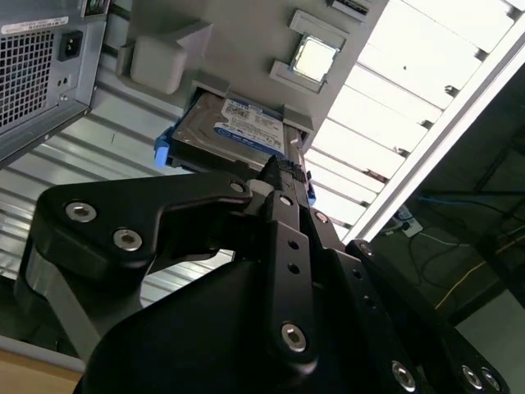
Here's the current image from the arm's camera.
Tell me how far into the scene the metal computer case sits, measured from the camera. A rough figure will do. 0.27 m
